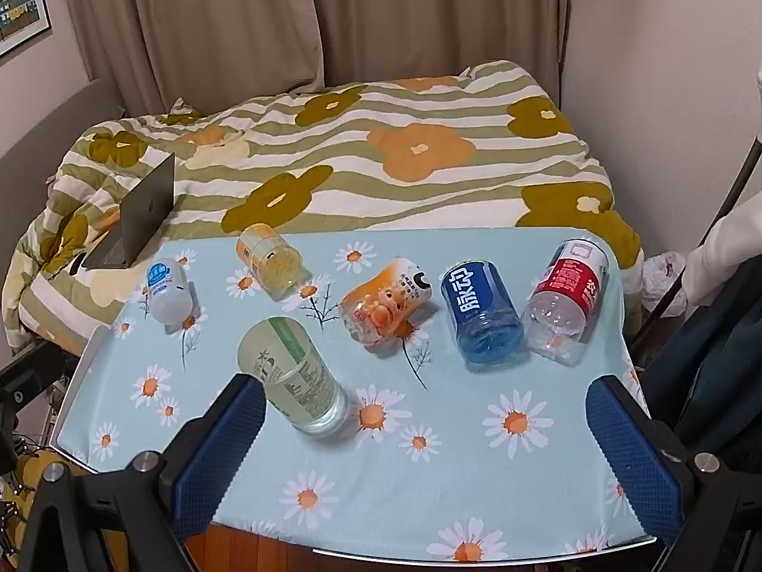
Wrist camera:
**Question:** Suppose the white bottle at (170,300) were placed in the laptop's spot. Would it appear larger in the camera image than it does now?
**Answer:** No.

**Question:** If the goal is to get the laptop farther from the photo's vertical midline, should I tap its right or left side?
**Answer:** Right.

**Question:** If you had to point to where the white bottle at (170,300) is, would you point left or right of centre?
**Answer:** Left.

